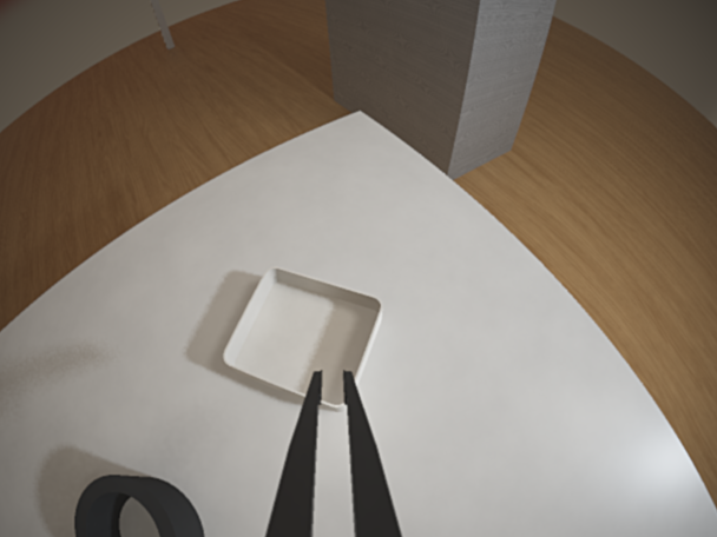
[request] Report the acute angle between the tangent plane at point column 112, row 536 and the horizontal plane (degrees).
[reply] 90
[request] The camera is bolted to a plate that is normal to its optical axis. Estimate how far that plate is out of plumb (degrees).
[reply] 58
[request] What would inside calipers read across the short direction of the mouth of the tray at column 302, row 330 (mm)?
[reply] 95
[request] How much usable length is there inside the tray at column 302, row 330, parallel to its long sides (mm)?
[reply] 106
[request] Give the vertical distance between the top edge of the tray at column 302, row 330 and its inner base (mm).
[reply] 24
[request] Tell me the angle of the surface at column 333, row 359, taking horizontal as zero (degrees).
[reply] 0
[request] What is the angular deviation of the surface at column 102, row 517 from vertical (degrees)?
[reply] 0
